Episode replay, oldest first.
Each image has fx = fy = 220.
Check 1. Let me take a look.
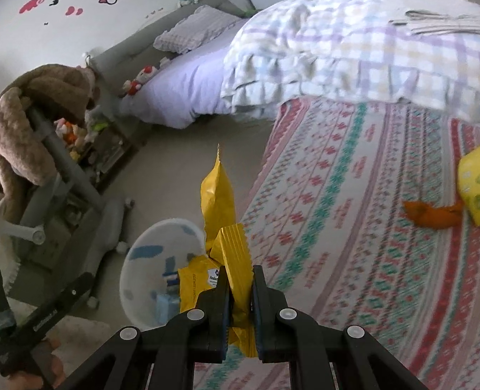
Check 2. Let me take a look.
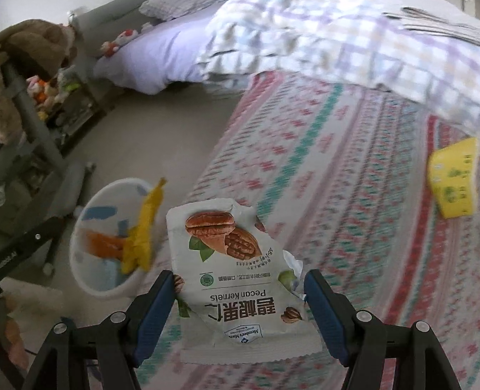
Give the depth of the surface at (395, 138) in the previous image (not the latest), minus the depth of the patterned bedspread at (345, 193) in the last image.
34 mm
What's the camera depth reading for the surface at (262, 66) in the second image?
365 mm
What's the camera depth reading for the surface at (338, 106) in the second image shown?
280 mm
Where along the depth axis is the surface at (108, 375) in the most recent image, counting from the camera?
39 mm
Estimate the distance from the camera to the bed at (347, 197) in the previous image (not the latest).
227 mm
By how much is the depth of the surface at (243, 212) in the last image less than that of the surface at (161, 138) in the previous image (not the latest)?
1313 mm
